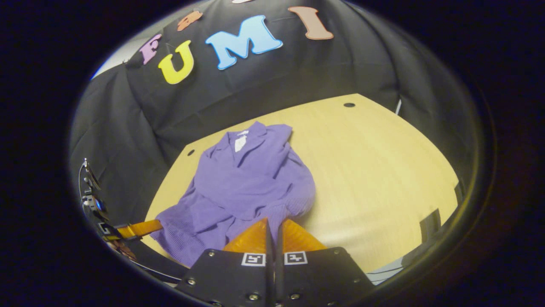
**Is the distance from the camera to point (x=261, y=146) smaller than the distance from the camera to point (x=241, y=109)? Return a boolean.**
true

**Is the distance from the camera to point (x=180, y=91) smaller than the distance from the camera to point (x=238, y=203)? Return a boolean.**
false

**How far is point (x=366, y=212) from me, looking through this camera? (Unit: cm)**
18.8 centimetres

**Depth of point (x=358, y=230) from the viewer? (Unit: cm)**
17.0 centimetres

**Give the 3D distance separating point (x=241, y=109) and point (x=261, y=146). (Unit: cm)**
35.3 centimetres

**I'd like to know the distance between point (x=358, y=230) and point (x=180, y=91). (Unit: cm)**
101.5 centimetres

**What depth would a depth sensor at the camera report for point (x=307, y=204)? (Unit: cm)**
19.5 centimetres

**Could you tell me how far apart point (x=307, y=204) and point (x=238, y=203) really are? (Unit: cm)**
16.1 centimetres

